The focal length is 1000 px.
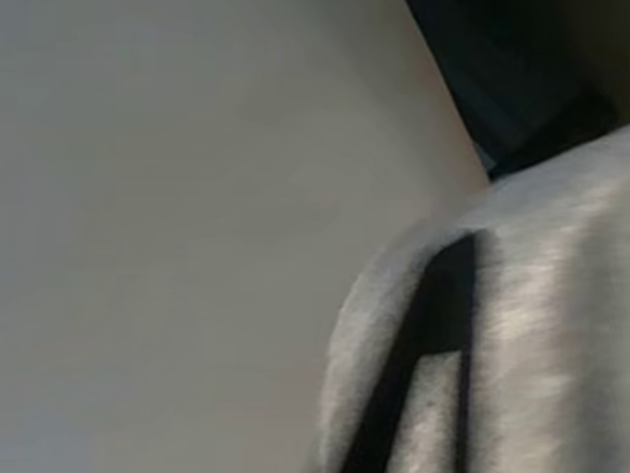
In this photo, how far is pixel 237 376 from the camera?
1.421 ft

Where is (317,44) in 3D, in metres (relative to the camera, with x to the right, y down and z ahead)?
(0.002, -0.061, 0.334)

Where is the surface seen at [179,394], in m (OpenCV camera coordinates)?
(-0.053, 0.065, 0.419)

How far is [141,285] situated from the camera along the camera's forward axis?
1.167 ft

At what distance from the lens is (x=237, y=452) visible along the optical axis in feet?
1.576

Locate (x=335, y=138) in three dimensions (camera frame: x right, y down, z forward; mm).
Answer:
(9, -34, 361)

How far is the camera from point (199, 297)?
379 mm

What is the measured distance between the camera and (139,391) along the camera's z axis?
1.312 feet

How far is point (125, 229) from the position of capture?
1.091 feet

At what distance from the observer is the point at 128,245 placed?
337 millimetres

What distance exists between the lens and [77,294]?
1.116 feet

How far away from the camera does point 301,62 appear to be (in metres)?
0.334
